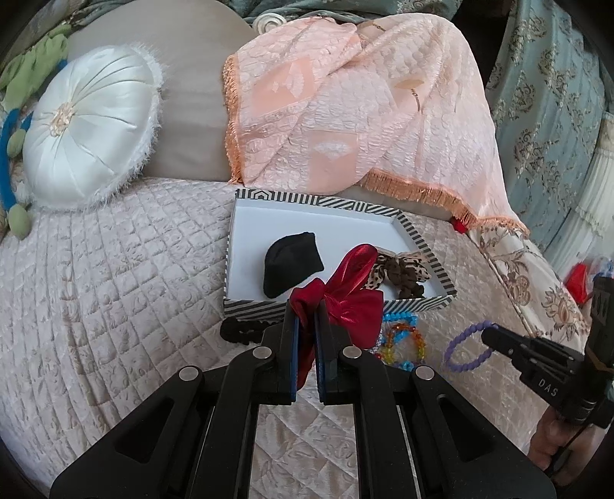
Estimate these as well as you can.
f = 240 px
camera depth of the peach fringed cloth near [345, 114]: 42.0 cm
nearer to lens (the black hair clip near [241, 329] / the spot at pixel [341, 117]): the black hair clip near [241, 329]
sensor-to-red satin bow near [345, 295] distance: 12.9 cm
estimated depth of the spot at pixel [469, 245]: 55.3 cm
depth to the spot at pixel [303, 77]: 37.5 cm
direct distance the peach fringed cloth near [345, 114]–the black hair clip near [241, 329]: 43.4 cm
